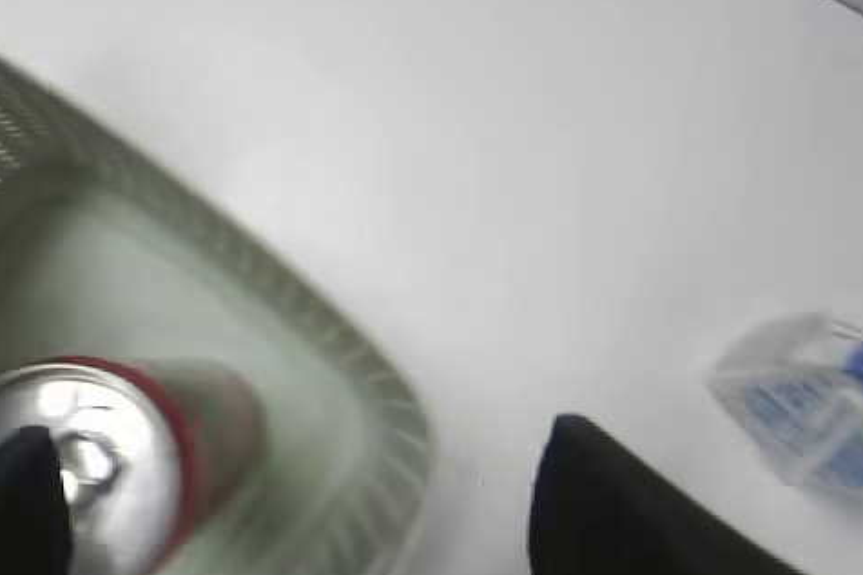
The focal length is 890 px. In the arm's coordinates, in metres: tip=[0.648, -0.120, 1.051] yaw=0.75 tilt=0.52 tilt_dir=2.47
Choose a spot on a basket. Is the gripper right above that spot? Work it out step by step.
Basket: at (329, 432)
Where the gripper would land: (348, 420)
Gap right in the picture: about -0.008 m
Gap up in the picture: about -0.005 m
Picture right, in the arm's axes = (cos(yaw), sin(yaw)) = (cos(0.75), sin(0.75)) = (0.732, 0.682)
Picture up, in the arm's axes = (-sin(yaw), cos(yaw)) = (-0.682, 0.732)
Move = gap right * picture right + gap up * picture up = -0.008 * (0.732, 0.682) + (-0.005) * (-0.682, 0.732) = (-0.002, -0.009) m
New position = tip + move = (0.648, -0.120) + (-0.002, -0.009) = (0.646, -0.129) m
Length of the move = sqrt((-0.002)^2 + (-0.009)^2) = 0.009 m
Lined up (within 0.02 m)? 0.009 < 0.02, so yes
